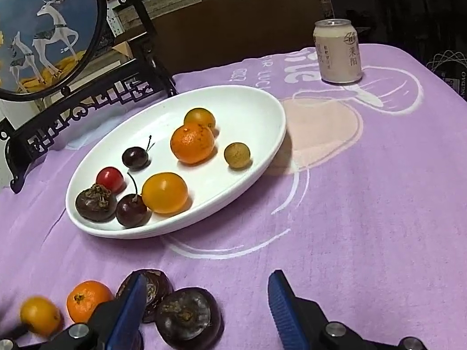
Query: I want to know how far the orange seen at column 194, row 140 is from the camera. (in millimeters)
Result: 268
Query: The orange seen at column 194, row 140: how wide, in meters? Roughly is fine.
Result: 0.05
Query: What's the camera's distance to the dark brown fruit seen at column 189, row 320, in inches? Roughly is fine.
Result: 6
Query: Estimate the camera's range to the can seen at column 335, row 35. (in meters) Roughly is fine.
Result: 0.28
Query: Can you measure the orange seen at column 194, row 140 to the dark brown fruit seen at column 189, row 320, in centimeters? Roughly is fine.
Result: 18
